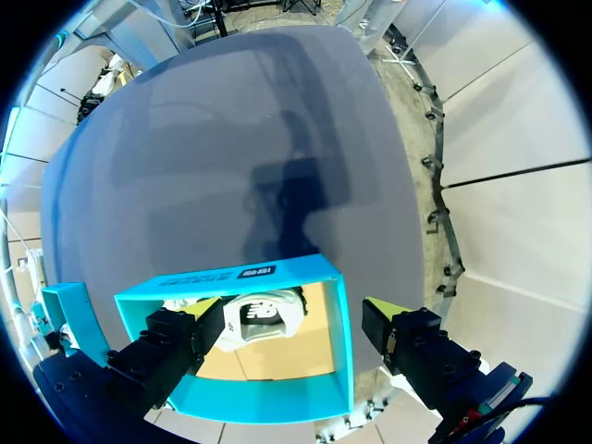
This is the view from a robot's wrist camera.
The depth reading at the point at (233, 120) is 35.0 cm.
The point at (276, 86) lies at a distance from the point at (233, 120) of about 12.4 cm.
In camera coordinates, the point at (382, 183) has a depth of 36.3 cm.
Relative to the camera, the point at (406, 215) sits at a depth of 36.6 cm.
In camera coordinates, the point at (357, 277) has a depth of 36.4 cm.
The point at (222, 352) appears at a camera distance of 35.4 cm.
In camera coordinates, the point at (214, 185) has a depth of 35.2 cm.
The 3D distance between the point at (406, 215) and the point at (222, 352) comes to 50.6 cm.
